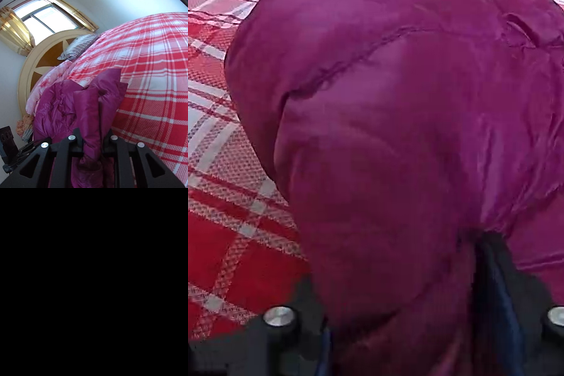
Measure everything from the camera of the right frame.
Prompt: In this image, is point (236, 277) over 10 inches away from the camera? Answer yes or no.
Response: no

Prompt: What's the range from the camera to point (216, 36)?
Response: From the viewpoint of this photo, point (216, 36) is 10.1 inches away.

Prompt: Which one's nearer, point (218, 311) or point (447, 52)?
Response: In the depth comparison of point (218, 311) and point (447, 52), the closer one is point (447, 52).

